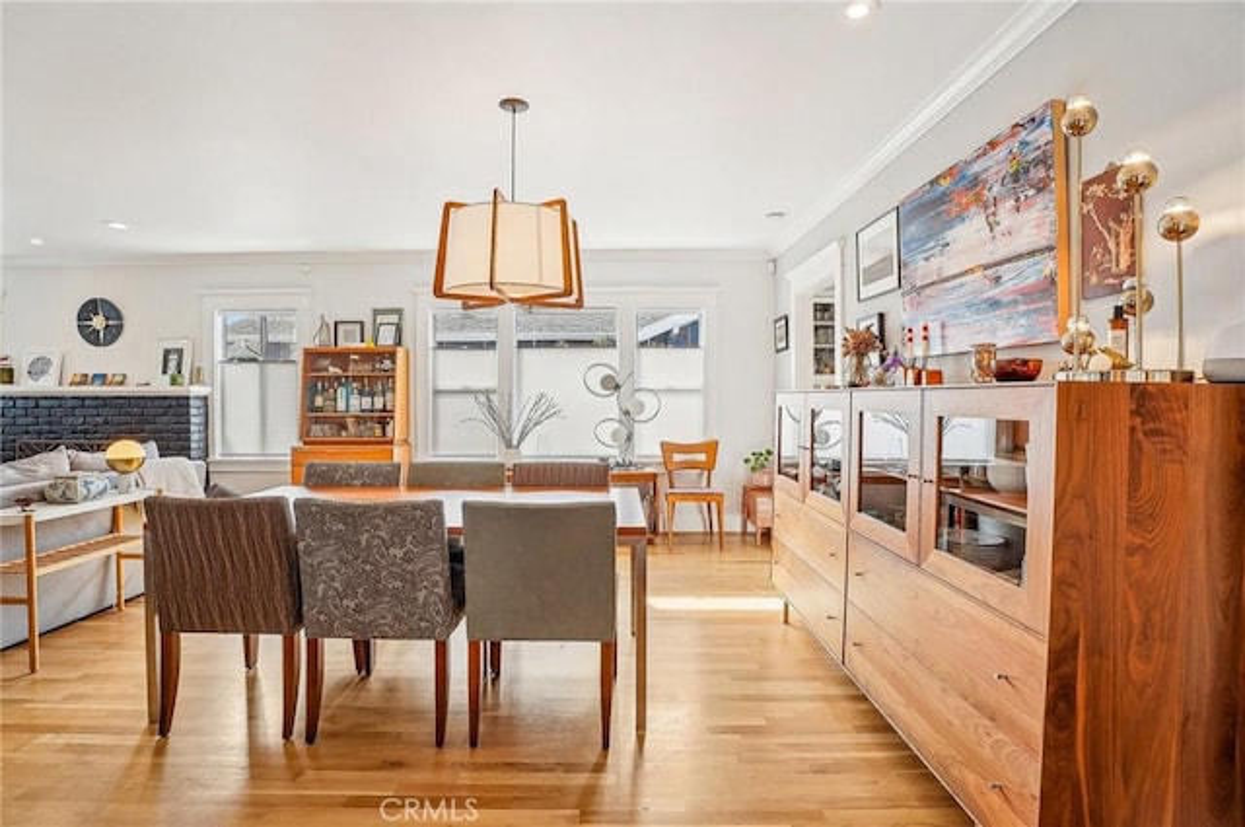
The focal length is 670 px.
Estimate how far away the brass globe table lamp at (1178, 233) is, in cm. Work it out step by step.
Edge pixels: (1194, 208), (1176, 368)
Physical size ≈ 35.5 cm
Size in pixels = sqrt((1194 - 1176)^2 + (368 - 208)^2) = 161 px
Depth = focal length * physical size / size in pixels = 670 * 35.5 / 161 = 147.7 cm
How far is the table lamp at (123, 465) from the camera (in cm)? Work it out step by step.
Edge pixels: (124, 438), (124, 494)
Physical size ≈ 27.7 cm
Size in pixels = 494 - 438 = 56 px
Depth = focal length * physical size / size in pixels = 670 * 27.7 / 56 = 331.4 cm
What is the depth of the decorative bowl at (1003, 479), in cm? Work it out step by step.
Edge pixels: (986, 477), (1026, 477)
Physical size ≈ 9.8 cm
Size in pixels = 1026 - 986 = 40 px
Depth = focal length * physical size / size in pixels = 670 * 9.8 / 40 = 164.2 cm
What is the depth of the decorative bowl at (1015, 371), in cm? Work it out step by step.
Edge pixels: (994, 369), (1042, 369)
Physical size ≈ 13.4 cm
Size in pixels = 1042 - 994 = 48 px
Depth = focal length * physical size / size in pixels = 670 * 13.4 / 48 = 187.0 cm
